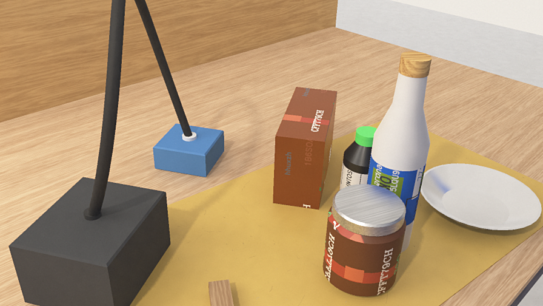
depth from camera for the bottle at (403, 138)
approx. 0.533 meters
Please tell me the depth of the plate at (480, 197) as seen from the camera.
approx. 0.706 meters
Is the box at (304, 148) set back farther from the camera than the jar at (364, 240)? Write 1 for yes and 0 for no.
1
What's the length of the vector from pixel (123, 76) to the jar at (364, 240)?
approx. 0.667 meters
Pixel (311, 25) is how far from the camera?
approx. 1.343 meters
